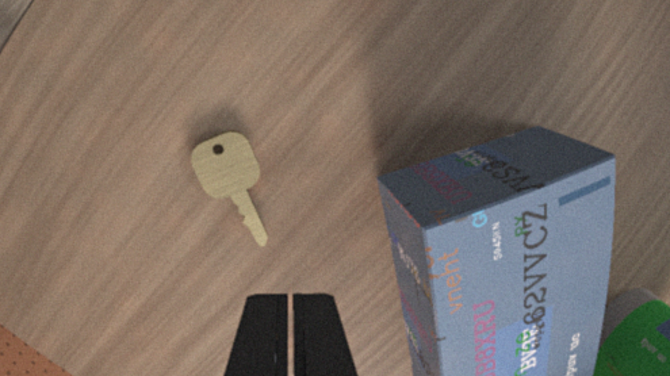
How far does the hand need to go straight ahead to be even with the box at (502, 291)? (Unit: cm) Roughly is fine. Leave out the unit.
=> 2
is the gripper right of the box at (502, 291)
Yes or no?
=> No
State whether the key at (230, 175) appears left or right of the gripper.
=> left
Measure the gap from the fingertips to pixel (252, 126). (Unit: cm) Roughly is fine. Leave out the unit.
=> 7
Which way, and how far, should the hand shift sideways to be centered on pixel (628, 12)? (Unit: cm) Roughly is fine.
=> 15 to the right
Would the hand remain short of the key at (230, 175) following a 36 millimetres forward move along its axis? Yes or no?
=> Yes
